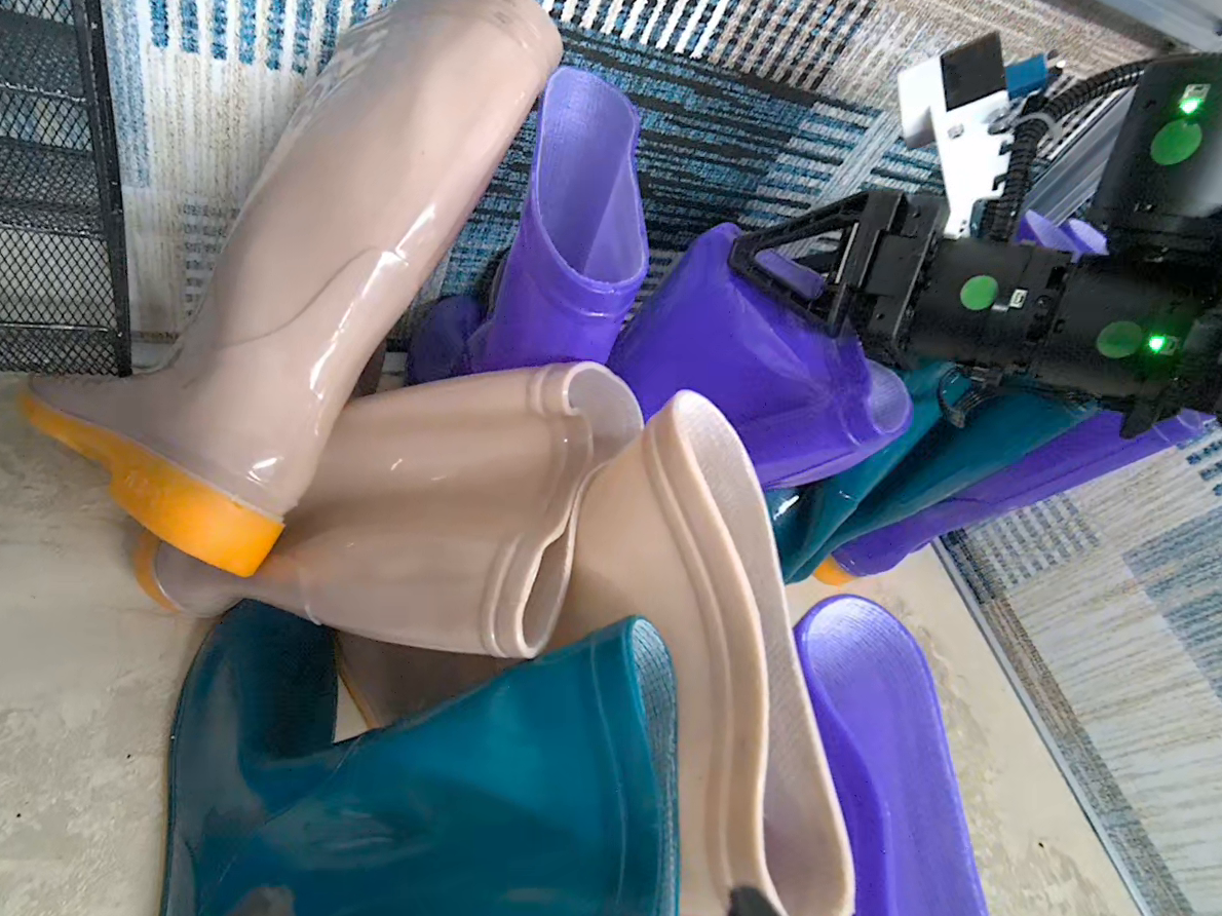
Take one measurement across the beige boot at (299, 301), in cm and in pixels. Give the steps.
True size ≈ 27.3 cm
Endpoints: (119, 503), (551, 22)
Apparent size = sqrt((551 - 119)^2 + (503 - 22)^2) = 647 px
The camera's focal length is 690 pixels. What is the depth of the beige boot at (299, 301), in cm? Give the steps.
Depth = focal length * true size / apparent size = 690 * 27.3 / 647 = 29.1 cm
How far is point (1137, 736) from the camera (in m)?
0.653
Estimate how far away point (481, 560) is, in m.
0.265
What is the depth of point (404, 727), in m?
0.267
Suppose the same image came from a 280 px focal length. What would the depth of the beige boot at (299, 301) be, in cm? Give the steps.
Depth = focal length * true size / apparent size = 280 * 27.3 / 647 = 11.8 cm
